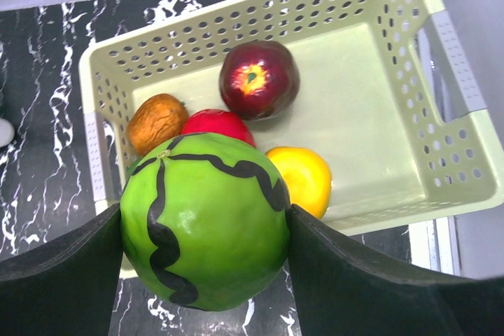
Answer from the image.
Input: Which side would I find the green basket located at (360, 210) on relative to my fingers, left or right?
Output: Aligning the TCP with the green basket located at (360, 210) requires a shift to the right.
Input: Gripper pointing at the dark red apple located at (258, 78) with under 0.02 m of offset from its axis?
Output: no
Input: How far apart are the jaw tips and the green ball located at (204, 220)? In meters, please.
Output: Straight-line range from the fingertips to the green ball located at (204, 220): 0.042 m.
